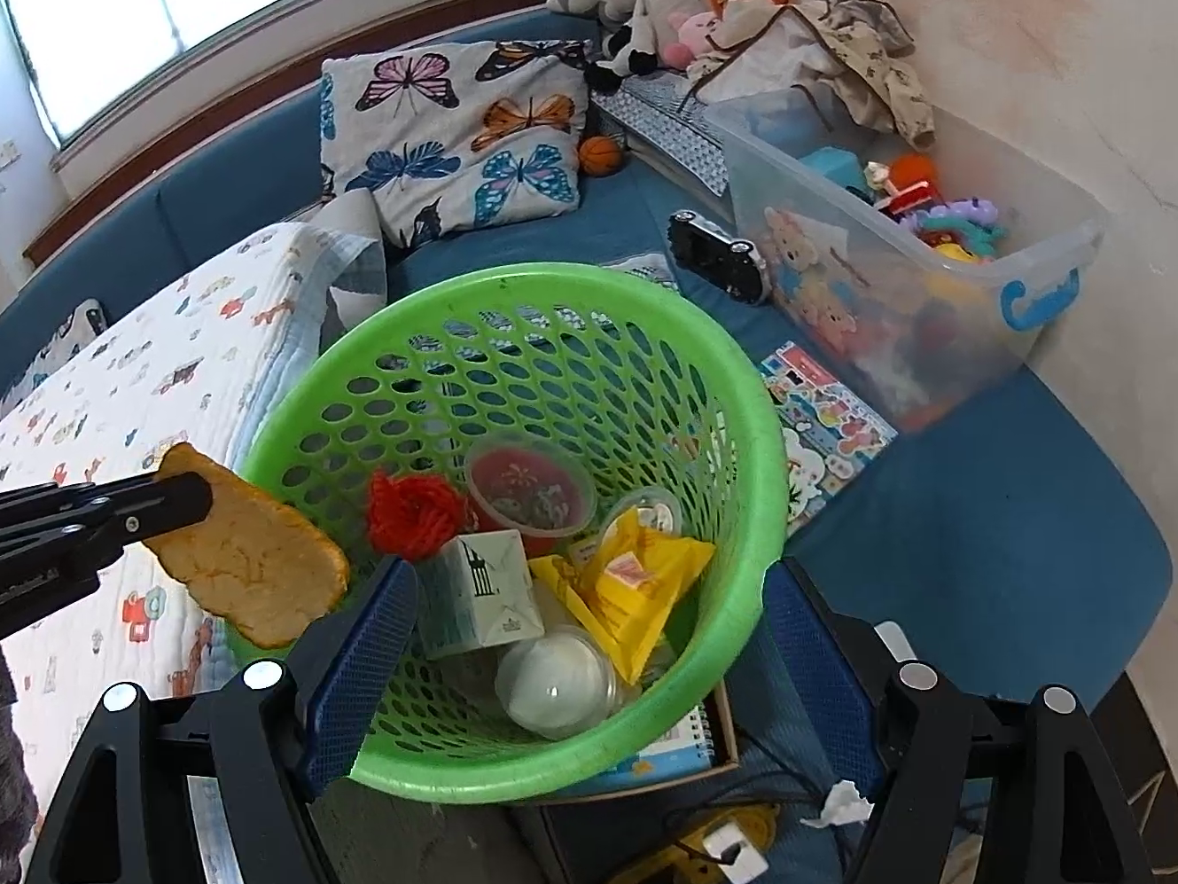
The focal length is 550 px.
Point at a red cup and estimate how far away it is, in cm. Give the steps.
Position in the image: (530, 488)
Opposite edges: (470, 450), (586, 525)
Size in pixels = √((586 - 470)² + (525 - 450)²) = 138 px
Real size ≈ 9.4 cm
Depth = focal length · real size / size in pixels = 550 · 9.4 / 138 = 37.5 cm
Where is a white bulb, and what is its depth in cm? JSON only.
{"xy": [555, 686], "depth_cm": 27.1}
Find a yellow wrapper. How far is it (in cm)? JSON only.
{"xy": [635, 584], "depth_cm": 27.9}
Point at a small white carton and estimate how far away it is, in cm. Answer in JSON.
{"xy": [484, 593], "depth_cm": 28.7}
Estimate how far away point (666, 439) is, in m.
0.329
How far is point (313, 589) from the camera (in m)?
0.170
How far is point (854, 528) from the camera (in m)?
0.473
